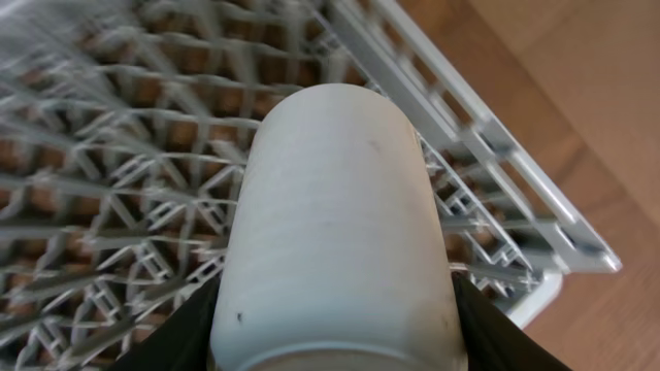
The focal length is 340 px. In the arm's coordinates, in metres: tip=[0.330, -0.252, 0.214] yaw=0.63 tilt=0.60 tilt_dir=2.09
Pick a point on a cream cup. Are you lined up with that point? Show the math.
Cream cup: at (335, 206)
Spot straight below the gripper: (326, 306)
Error right in the picture ≈ 0.001 m
Error up in the picture ≈ 0.027 m
Picture right, in the arm's axes = (cos(yaw), sin(yaw)) = (cos(0.63), sin(0.63)) = (0.808, 0.589)
Picture up, in the arm's axes = (-sin(yaw), cos(yaw)) = (-0.589, 0.808)
Move = error right × picture right + error up × picture up = 0.001 × (0.808, 0.589) + 0.027 × (-0.589, 0.808) = (-0.015, 0.022) m
New position = tip + move = (0.330, -0.252) + (-0.015, 0.022) = (0.315, -0.230) m
Distance to move = √((-0.015)² + 0.022²) = 0.027 m
Lined up (within 0.02 m)? 0.027 ≥ 0.02, so no
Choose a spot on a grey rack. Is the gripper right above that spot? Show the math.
Grey rack: at (103, 206)
Spot straight below the gripper: (326, 306)
Error right in the picture ≈ -0.186 m
Error up in the picture ≈ 0.047 m
Picture right, in the arm's axes = (cos(yaw), sin(yaw)) = (cos(0.63), sin(0.63)) = (0.808, 0.589)
Picture up, in the arm's axes = (-sin(yaw), cos(yaw)) = (-0.589, 0.808)
Move = error right × picture right + error up × picture up = -0.186 × (0.808, 0.589) + 0.047 × (-0.589, 0.808) = (-0.178, -0.072) m
New position = tip + move = (0.330, -0.252) + (-0.178, -0.072) = (0.152, -0.324) m
Distance to move = √((-0.178)² + (-0.072)²) = 0.192 m
Lined up (within 0.02 m)? 0.192 ≥ 0.02, so no
